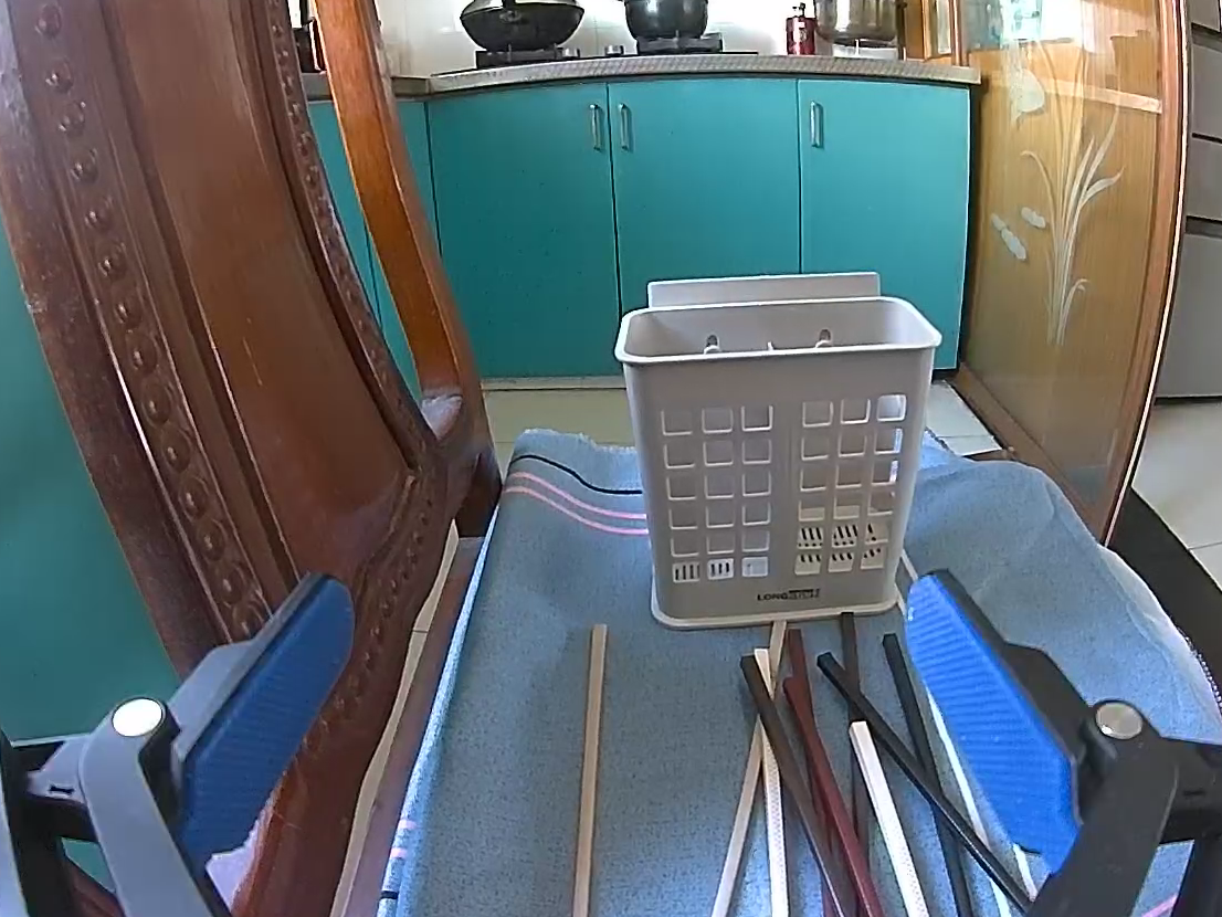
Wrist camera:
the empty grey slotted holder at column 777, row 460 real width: 13.4 centimetres
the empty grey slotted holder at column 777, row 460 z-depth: 30.8 centimetres
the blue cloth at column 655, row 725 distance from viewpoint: 28.8 centimetres
